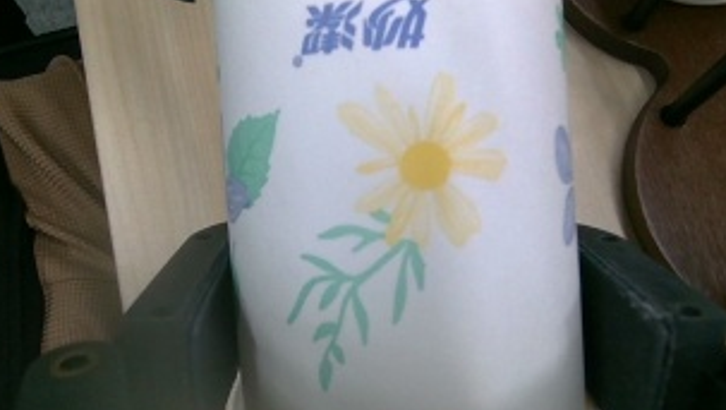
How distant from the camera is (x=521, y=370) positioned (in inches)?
2.32

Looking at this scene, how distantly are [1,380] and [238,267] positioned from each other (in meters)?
0.23

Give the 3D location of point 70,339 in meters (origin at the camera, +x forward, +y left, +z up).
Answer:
(0.255, 0.146, -0.067)

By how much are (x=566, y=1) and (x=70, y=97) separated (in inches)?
10.50

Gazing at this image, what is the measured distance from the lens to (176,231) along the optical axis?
0.19 m

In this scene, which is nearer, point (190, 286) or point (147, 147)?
point (190, 286)

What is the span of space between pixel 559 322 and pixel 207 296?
0.04 meters

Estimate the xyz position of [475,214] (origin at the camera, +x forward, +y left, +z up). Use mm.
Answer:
(57, -12, -1)

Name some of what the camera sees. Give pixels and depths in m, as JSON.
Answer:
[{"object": "cup", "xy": [406, 212], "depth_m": 0.056}]

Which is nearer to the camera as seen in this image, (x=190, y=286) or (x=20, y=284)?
(x=190, y=286)

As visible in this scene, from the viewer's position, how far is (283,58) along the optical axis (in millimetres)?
59

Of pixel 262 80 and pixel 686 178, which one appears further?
pixel 686 178

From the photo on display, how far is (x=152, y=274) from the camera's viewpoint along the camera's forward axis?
0.18 metres

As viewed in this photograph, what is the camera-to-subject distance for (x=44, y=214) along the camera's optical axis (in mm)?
281

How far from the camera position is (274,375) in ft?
0.20

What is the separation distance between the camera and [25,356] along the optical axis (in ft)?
0.80

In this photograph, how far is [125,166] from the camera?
197 mm
